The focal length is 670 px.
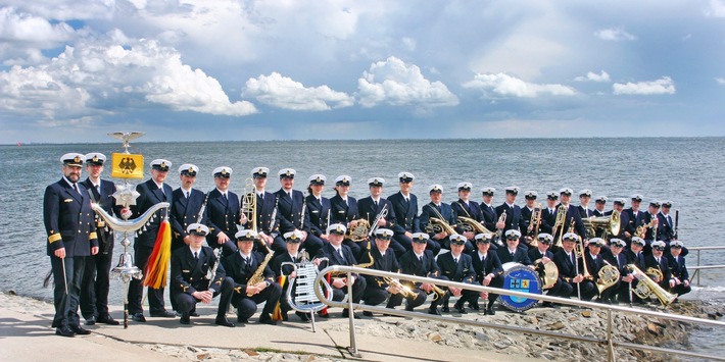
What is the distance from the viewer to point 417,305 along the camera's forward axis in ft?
32.7

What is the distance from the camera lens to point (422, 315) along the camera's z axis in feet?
23.9

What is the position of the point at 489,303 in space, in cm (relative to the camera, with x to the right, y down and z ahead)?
(201, 194, 1064)

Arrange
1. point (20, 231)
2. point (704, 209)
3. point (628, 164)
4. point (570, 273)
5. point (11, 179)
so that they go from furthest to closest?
1. point (628, 164)
2. point (11, 179)
3. point (704, 209)
4. point (20, 231)
5. point (570, 273)

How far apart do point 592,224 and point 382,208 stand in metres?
4.68

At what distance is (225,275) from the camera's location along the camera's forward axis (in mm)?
8766

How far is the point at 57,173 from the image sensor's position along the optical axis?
199 feet

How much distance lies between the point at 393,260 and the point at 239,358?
350 centimetres

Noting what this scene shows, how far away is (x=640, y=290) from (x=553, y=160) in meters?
67.6

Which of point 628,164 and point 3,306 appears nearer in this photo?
point 3,306

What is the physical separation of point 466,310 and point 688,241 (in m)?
13.7

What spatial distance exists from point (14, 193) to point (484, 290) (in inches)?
1561

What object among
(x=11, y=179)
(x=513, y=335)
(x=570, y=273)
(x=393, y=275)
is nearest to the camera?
(x=393, y=275)

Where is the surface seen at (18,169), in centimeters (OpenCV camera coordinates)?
(-3590, -117, 7038)

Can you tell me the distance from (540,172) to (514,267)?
1916 inches

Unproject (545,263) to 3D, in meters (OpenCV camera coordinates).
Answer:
(3.06, 1.38, 11.26)

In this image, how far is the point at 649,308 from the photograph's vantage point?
12227 millimetres

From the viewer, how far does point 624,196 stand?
122 feet

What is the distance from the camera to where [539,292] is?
10.4m

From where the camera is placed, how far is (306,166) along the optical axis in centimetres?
6850

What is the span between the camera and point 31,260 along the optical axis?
703 inches

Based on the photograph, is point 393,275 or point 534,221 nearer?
point 393,275

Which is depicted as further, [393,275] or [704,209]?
[704,209]
